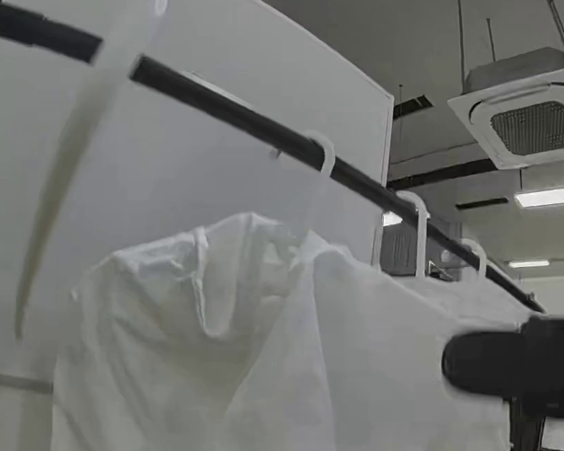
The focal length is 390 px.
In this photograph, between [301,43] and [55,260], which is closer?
[55,260]

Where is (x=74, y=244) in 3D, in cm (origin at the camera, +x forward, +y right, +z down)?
(48.1, -27.3, 1.1)

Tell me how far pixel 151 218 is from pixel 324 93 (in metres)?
0.46

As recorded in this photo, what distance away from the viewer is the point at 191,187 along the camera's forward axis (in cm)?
60.5

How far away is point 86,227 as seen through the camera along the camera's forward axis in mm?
496

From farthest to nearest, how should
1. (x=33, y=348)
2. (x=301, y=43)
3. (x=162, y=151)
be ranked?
1. (x=301, y=43)
2. (x=162, y=151)
3. (x=33, y=348)

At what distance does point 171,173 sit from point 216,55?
9.86 inches

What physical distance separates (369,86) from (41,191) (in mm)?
735

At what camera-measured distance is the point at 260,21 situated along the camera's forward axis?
759 millimetres

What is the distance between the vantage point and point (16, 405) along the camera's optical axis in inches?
14.87

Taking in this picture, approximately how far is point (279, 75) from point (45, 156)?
17.79 inches

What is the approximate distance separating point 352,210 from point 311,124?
0.624 ft

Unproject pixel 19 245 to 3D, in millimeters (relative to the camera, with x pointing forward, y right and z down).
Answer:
(436, -332, 4)

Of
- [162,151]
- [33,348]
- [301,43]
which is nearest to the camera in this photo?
[33,348]

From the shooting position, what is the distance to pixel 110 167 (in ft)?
1.76

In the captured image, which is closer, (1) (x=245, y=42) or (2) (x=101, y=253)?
(2) (x=101, y=253)

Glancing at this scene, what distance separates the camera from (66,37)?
209mm

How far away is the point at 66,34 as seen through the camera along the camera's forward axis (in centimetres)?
20.9

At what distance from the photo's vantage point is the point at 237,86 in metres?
0.69

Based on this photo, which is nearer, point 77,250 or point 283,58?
point 77,250

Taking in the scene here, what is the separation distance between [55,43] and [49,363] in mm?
378

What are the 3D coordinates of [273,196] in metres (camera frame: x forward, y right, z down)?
(0.677, -0.014, -0.050)

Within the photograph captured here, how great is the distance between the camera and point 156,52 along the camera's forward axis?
0.62m
